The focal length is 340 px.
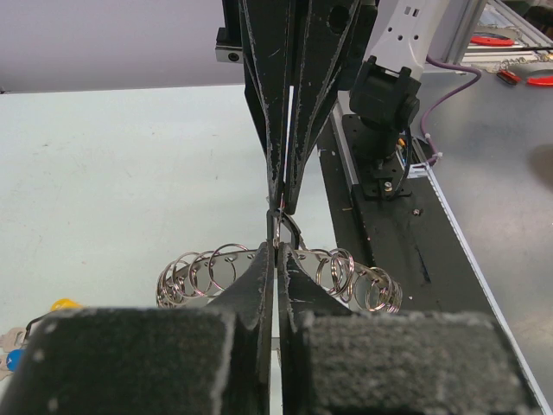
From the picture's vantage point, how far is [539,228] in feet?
1.476

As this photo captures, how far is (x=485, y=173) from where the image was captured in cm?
51.9

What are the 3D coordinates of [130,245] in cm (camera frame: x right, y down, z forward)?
(-19.6, 4.7, 44.1)

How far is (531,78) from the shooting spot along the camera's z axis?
0.698 metres

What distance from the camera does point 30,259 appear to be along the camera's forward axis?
1.405 ft

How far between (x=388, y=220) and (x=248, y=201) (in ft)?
0.647

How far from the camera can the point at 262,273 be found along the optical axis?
0.350ft

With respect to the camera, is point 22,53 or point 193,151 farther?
point 22,53

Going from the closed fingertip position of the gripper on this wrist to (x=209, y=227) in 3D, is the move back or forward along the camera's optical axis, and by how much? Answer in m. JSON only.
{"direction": "forward", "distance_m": 0.310}

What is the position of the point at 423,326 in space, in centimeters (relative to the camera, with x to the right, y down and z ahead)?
(1.5, 1.2, 3.4)

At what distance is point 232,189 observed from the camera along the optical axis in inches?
19.89

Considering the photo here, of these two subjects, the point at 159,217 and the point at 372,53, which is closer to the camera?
the point at 372,53

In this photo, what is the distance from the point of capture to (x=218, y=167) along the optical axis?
1.762 ft

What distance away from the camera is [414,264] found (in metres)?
0.415

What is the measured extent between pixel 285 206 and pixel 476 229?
0.395m

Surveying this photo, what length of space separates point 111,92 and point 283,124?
677mm

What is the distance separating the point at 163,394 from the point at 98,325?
0.033 ft

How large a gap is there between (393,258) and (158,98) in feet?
1.760

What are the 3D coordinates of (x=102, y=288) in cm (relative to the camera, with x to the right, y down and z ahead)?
(-21.2, 9.3, 40.1)

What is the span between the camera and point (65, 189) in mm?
508

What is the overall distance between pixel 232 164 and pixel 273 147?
1.332 feet

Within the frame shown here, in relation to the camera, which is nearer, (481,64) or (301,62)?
(301,62)

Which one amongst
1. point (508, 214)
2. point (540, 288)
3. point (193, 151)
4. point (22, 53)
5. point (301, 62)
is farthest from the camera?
point (22, 53)

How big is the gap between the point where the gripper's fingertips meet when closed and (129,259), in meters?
0.339

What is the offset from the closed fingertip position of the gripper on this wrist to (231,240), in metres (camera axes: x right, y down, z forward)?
(-0.062, 0.022, 0.295)

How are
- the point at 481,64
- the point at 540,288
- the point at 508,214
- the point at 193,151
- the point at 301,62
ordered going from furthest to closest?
the point at 481,64 → the point at 193,151 → the point at 508,214 → the point at 540,288 → the point at 301,62

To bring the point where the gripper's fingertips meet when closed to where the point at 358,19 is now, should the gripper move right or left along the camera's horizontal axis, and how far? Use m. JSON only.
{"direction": "right", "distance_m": 0.038}
